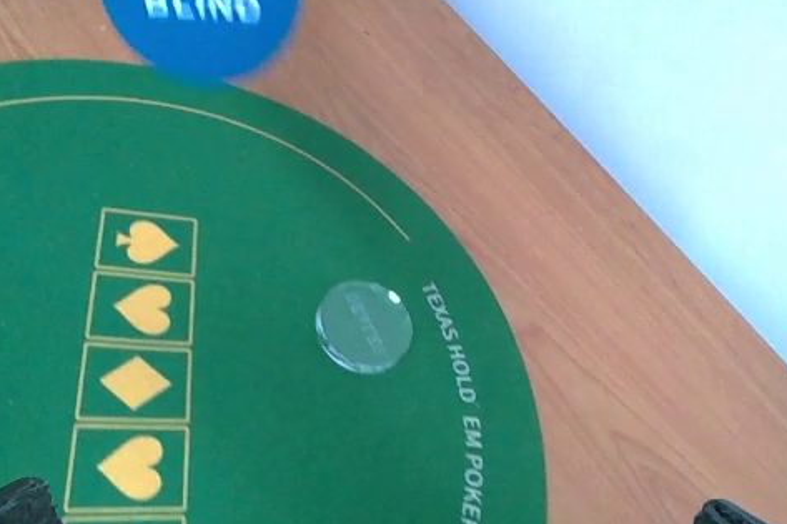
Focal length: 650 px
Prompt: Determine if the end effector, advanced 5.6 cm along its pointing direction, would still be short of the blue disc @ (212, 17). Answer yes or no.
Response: Yes.

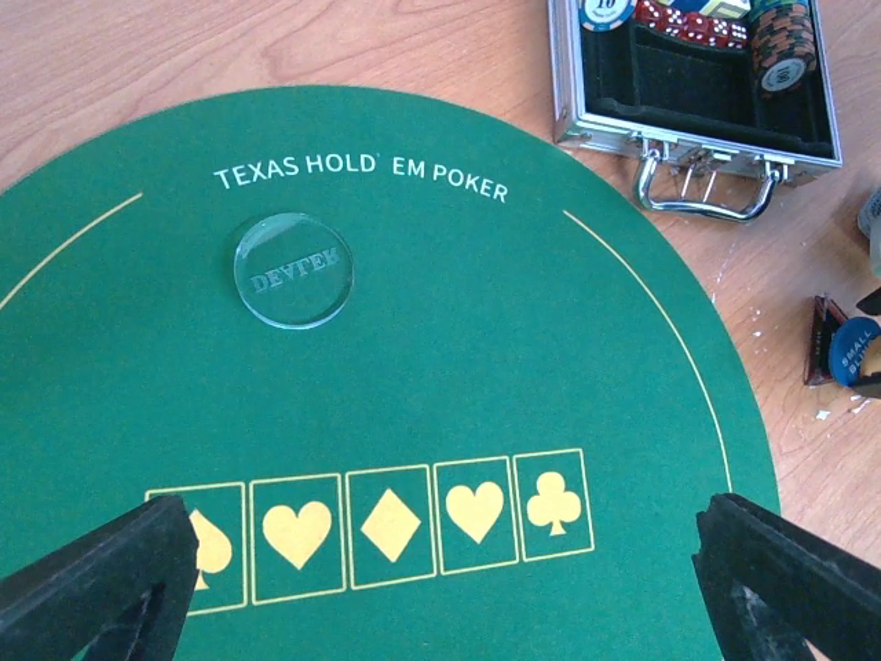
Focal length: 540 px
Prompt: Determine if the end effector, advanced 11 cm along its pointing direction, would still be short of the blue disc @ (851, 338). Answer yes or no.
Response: Yes.

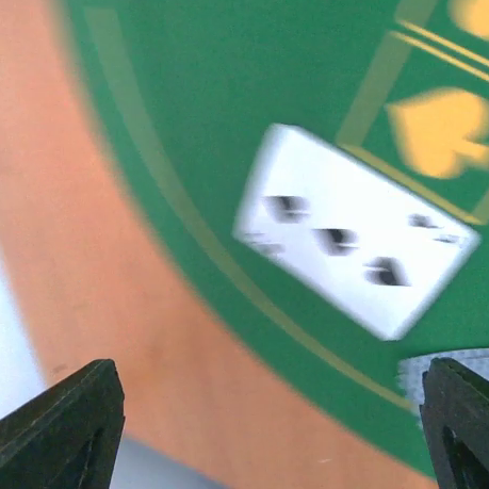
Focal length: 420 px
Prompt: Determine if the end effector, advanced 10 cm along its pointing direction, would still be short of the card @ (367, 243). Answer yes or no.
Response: No.

